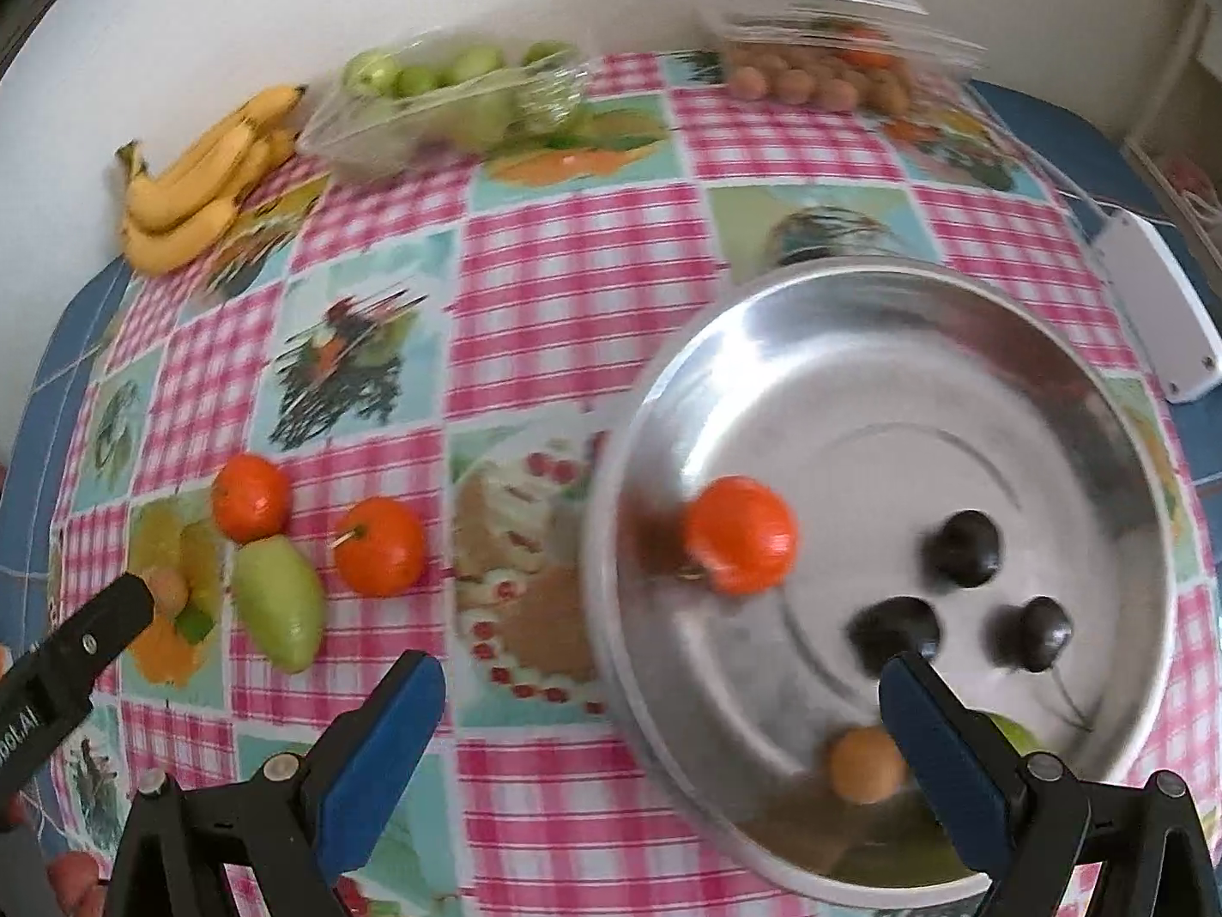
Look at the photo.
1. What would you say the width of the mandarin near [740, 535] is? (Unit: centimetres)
approx. 3.2 cm
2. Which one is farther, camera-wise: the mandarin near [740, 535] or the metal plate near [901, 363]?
the metal plate
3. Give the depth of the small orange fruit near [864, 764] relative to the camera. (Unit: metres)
approx. 0.137 m
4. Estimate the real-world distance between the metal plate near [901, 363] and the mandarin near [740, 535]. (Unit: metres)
approx. 0.111 m
